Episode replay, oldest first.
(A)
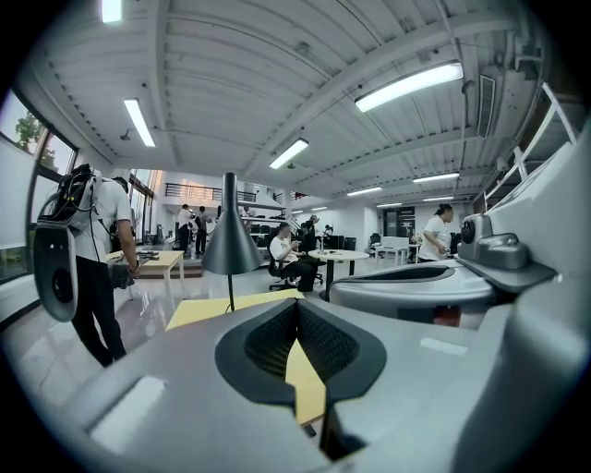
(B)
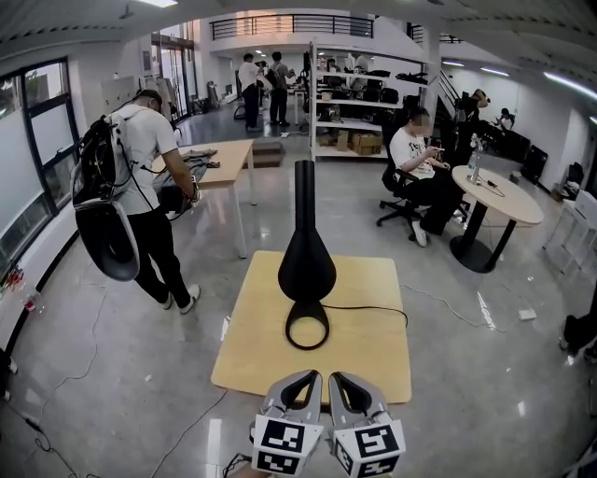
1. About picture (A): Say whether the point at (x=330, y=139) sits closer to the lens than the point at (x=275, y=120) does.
No.
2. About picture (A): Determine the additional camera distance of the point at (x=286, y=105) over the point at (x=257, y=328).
The point at (x=286, y=105) is farther by 2.96 metres.
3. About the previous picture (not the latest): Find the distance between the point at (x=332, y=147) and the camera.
Roughly 4.89 metres.
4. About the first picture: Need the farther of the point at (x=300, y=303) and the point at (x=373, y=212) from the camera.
It's the point at (x=373, y=212).
